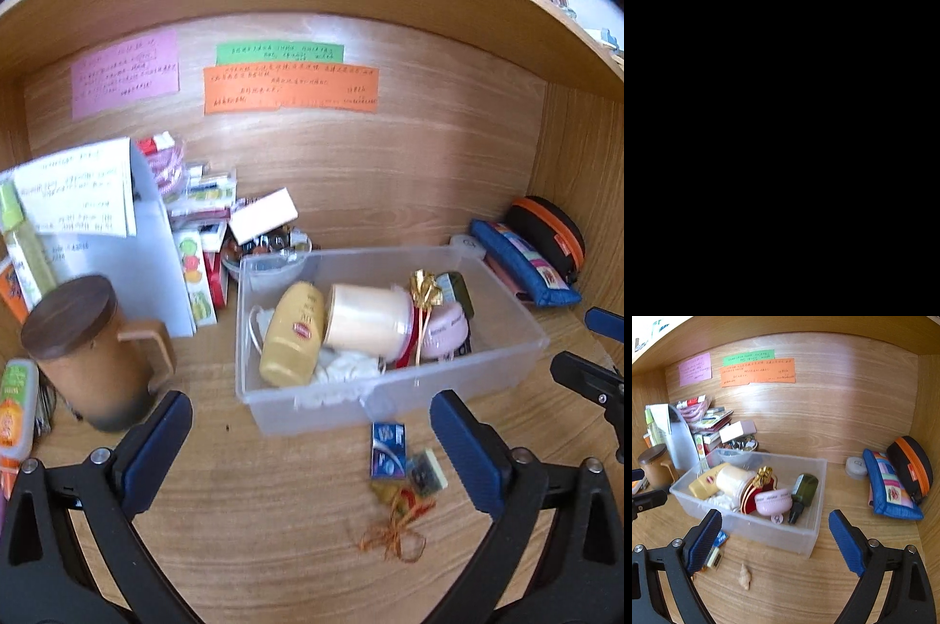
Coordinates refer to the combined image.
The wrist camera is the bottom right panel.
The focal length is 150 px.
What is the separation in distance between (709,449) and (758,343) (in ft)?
0.983

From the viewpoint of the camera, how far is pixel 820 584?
16.1 centimetres

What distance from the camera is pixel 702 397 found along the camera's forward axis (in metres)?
0.335

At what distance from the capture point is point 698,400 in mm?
328

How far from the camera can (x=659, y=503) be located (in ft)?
0.385

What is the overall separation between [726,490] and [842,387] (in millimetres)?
330

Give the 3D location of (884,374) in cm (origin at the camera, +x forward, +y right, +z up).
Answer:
(24.2, 23.3, 22.0)

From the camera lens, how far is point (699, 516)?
239 millimetres

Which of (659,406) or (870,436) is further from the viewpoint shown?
(870,436)

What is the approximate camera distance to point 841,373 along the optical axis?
27.5 cm

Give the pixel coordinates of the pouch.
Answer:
(889, 490)

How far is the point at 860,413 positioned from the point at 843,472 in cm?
15.6

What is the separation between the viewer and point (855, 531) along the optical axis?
0.079 meters

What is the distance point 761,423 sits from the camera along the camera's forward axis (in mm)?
394

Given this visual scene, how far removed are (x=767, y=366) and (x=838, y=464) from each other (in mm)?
318

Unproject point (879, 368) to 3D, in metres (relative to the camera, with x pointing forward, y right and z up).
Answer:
(0.238, 0.222, 0.231)

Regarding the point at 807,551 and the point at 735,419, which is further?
the point at 735,419

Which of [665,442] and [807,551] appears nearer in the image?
[807,551]
